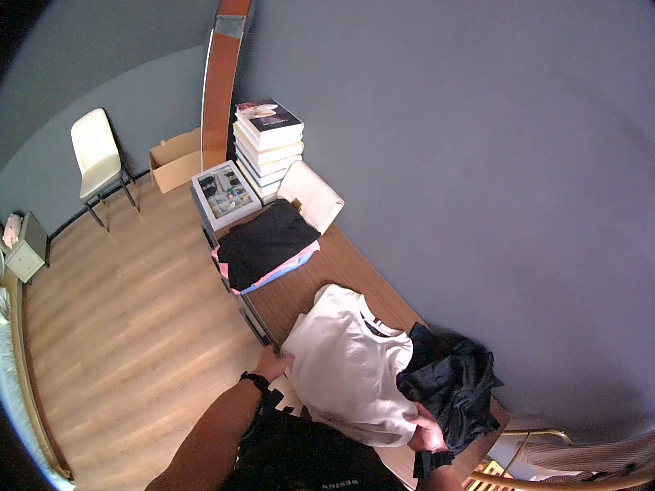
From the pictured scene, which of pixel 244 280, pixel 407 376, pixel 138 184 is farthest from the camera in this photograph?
pixel 138 184

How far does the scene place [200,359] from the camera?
1146 mm

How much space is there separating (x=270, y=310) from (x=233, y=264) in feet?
0.570

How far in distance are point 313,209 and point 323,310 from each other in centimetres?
31.7

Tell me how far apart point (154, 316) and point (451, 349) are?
1.519 m

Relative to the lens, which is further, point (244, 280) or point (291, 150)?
point (291, 150)

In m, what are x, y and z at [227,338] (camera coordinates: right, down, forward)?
(-0.574, 0.520, 1.272)

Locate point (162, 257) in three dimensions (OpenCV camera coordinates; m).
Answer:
(-1.175, 0.092, 1.503)

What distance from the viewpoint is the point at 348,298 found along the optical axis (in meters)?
0.739

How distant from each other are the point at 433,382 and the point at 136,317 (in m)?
1.551

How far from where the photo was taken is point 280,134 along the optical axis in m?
0.742

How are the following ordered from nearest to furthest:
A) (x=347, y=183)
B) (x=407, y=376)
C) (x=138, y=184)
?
(x=407, y=376) → (x=347, y=183) → (x=138, y=184)

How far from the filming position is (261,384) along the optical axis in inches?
18.29

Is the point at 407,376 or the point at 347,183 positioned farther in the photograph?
the point at 347,183

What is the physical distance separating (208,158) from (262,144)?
3.170ft

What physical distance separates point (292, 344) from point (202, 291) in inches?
41.24

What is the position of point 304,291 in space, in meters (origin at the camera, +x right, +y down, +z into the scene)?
(-0.070, 0.140, 0.756)

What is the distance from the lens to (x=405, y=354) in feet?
2.081

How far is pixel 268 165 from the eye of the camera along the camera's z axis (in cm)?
80.4

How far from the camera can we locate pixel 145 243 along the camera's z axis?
153.1 cm

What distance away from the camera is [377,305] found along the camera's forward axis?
29.55 inches

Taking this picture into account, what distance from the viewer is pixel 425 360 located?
614mm
